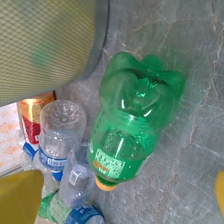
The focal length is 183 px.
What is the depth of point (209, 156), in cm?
15.0
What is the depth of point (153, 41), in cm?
15.3
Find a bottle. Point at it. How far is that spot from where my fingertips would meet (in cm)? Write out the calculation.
Where the fingertips would meet: at (130, 179), depth ≈ 9.3 cm
Bottle: at (134, 122), depth ≈ 11.9 cm
Ahead = object depth − fingertip depth = 11.9 − 9.3 = 2.6 cm
Right of the fingertips ≈ 0.3 cm
Down from the fingertips ≈ -2.7 cm
Distance = √(ahead² + right² + down²) = √(2.6² + 0.3² + (-2.7)²) = 3.8 cm
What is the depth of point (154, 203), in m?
0.23
